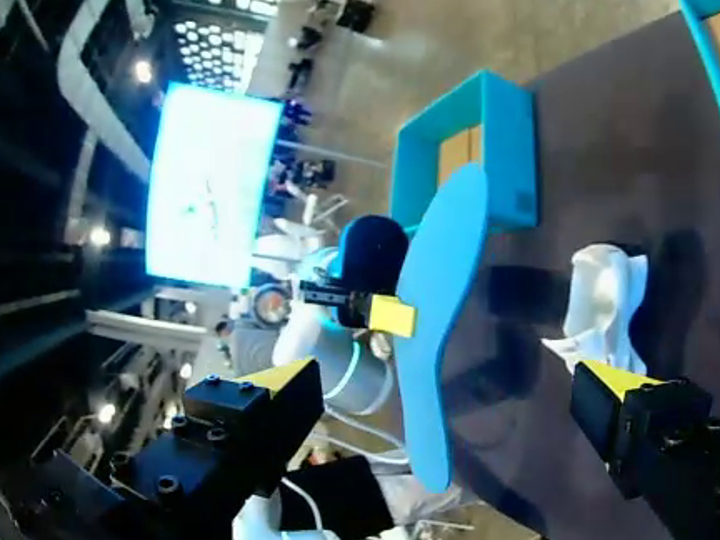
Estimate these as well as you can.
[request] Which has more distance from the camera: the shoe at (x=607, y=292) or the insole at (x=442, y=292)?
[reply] shoe
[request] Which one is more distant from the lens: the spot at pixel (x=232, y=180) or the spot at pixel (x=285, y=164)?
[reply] spot at pixel (x=285, y=164)
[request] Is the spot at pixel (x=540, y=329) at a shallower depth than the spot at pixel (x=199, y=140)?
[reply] Yes.
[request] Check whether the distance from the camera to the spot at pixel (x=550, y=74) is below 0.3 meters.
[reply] No.
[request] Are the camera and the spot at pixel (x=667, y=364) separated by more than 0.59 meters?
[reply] No.
